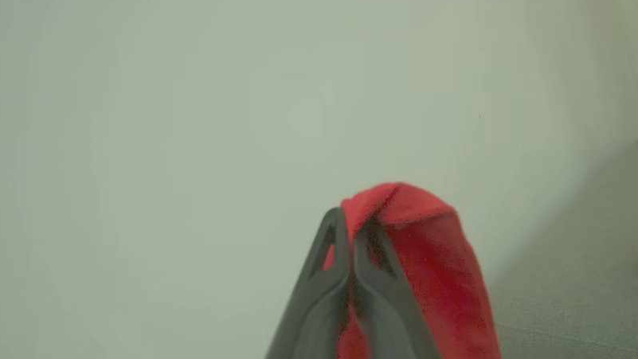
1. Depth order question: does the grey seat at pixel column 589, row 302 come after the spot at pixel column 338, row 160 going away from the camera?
no
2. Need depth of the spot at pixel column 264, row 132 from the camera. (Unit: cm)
57.8 cm
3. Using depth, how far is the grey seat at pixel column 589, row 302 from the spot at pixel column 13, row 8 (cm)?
76.7 cm
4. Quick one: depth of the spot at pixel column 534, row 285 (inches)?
21.6 in
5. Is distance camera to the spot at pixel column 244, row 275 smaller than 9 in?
no
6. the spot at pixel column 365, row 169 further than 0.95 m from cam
no
